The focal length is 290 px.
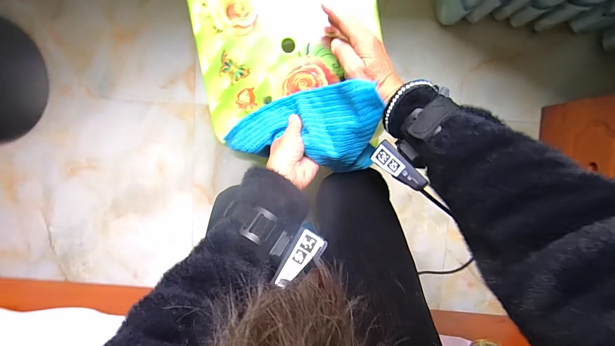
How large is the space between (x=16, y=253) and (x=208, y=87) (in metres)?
1.091

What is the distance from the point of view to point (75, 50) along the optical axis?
0.902 meters

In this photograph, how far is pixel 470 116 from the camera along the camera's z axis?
10.74 inches

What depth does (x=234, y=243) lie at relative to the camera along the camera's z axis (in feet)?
0.910

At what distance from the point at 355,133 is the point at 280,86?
0.148m

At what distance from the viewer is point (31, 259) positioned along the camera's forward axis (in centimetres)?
96.5

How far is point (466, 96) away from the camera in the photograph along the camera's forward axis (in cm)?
88.3

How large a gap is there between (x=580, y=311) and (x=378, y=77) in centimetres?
25.5

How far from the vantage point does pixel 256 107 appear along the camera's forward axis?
0.427m

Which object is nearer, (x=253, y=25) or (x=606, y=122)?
(x=253, y=25)

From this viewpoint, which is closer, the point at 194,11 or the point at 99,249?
the point at 194,11

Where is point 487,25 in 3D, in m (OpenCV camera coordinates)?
(0.535, -0.437, 0.846)

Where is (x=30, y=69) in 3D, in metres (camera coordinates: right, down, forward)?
(-0.958, -0.359, 0.985)

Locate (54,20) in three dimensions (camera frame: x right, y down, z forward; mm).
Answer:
(-795, -480, 897)

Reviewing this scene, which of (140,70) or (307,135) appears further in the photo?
(140,70)

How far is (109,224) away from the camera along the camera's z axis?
0.962m

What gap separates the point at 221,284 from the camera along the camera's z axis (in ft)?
0.820

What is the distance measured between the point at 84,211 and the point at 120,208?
0.374ft

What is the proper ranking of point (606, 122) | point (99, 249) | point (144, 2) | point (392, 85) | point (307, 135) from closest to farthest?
point (392, 85), point (307, 135), point (606, 122), point (144, 2), point (99, 249)

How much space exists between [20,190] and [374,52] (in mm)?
1195

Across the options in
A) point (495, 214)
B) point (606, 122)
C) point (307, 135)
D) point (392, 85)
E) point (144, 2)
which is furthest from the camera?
point (144, 2)

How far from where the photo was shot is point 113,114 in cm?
89.8

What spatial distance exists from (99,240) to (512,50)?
147.0 centimetres
